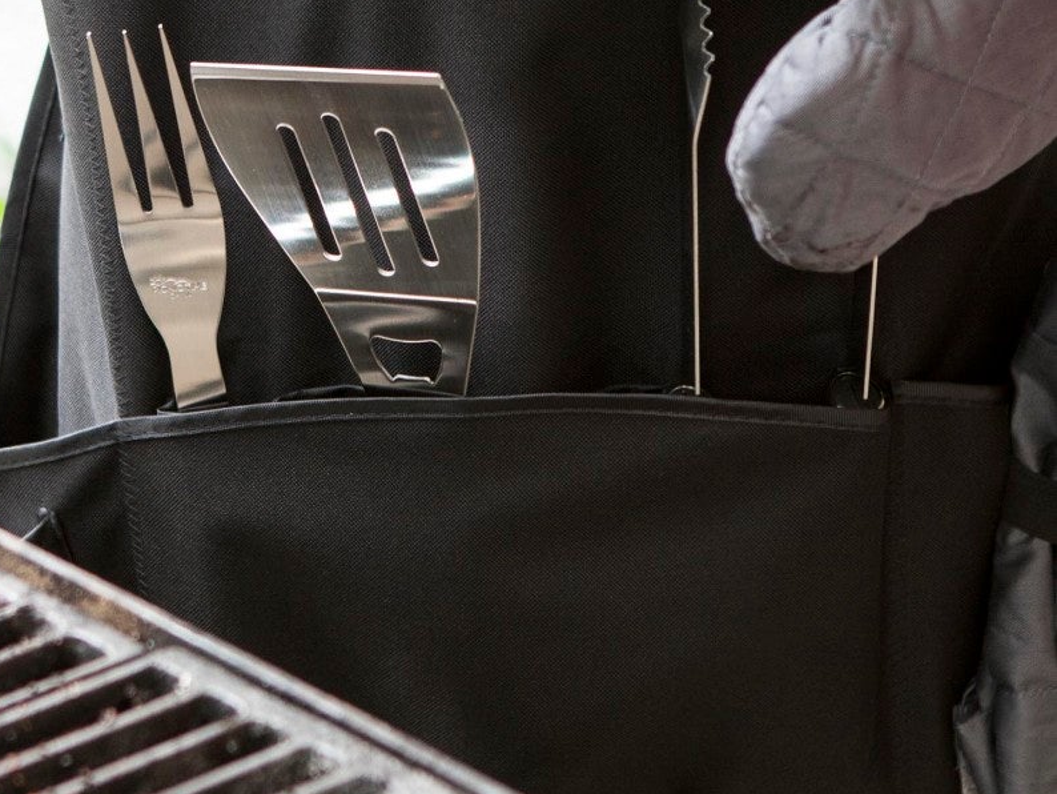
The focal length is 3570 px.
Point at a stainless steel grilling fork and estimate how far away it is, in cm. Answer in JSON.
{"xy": [168, 225], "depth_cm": 145.4}
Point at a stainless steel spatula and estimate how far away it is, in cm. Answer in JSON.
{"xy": [362, 204], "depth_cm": 141.2}
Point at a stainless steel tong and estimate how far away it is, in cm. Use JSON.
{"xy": [692, 140], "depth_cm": 139.2}
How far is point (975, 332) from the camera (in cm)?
143.9
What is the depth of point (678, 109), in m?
1.394
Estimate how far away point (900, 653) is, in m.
1.432
